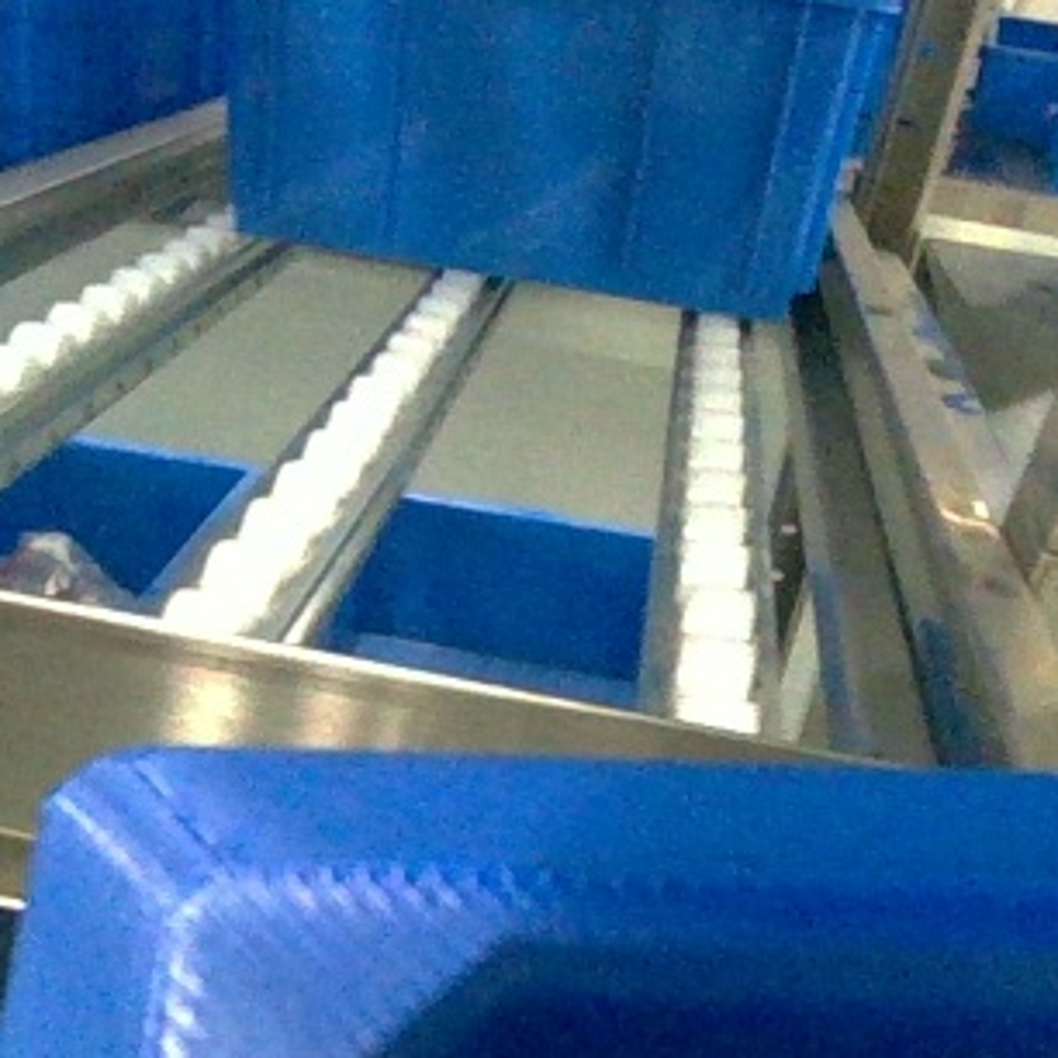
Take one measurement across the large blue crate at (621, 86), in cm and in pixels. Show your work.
Physical size ≈ 33.2 cm
Edges: (233, 86), (873, 86)
Apparent size = 873 - 233 = 640 px
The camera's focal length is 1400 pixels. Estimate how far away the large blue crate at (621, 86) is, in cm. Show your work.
Distance = focal length · physical size / apparent size = 1400 · 33.2 / 640 = 72.6 cm
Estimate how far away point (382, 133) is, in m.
0.742
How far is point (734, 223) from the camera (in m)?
0.725
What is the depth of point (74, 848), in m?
0.069
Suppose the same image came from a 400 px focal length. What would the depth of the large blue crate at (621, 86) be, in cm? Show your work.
Distance = focal length · physical size / apparent size = 400 · 33.2 / 640 = 20.8 cm
